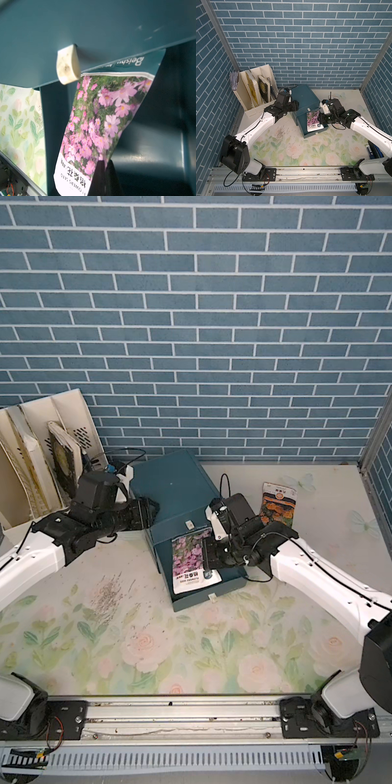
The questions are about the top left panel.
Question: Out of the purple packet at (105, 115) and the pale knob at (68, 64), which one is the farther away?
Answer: purple packet

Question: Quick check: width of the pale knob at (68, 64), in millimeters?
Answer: 15

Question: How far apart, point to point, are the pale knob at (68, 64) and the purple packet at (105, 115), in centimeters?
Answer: 4.9

